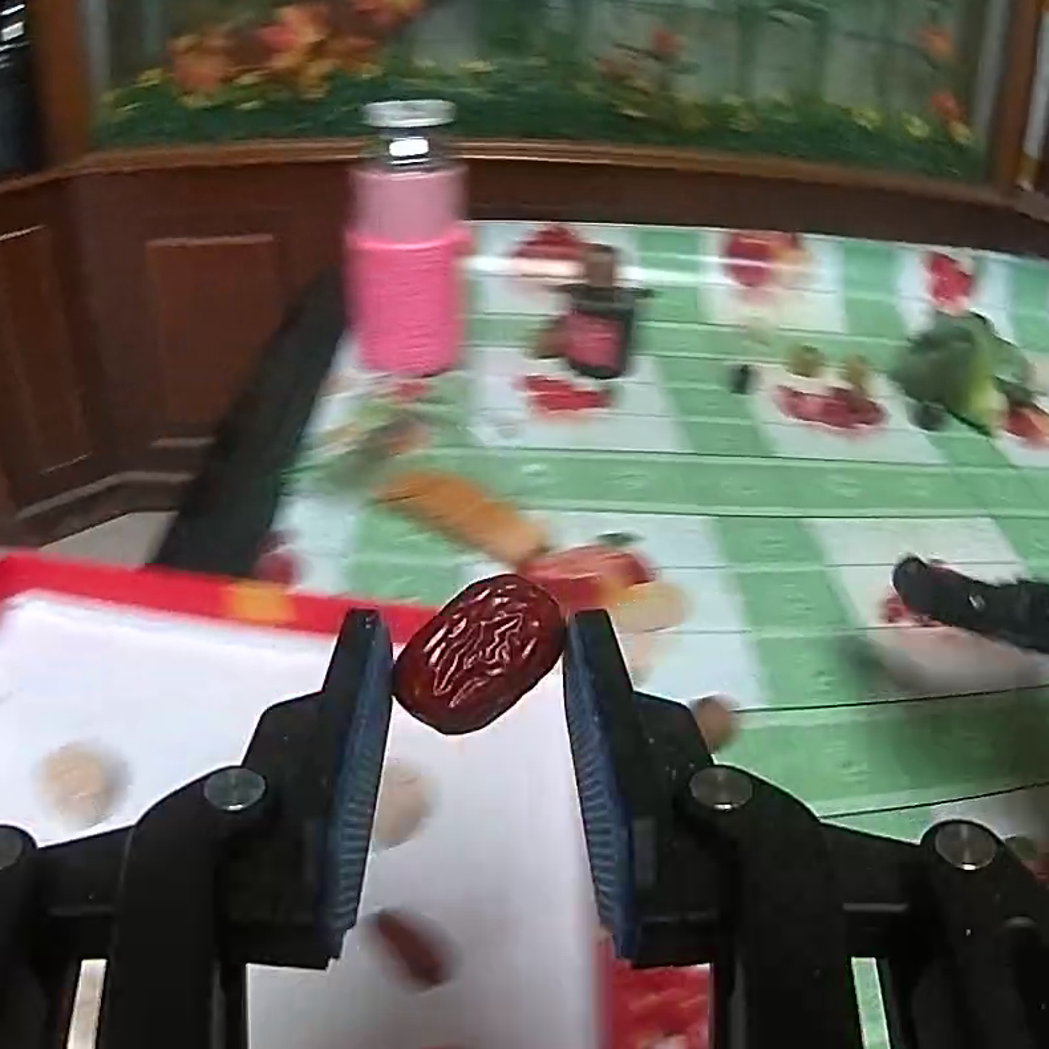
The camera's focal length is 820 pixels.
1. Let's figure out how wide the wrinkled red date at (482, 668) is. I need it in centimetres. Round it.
2 cm
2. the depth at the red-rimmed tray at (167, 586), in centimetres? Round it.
33 cm
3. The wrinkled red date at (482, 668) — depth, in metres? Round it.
0.11 m
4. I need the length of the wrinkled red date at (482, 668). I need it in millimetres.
26 mm
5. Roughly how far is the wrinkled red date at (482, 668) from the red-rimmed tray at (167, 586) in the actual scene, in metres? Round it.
0.26 m
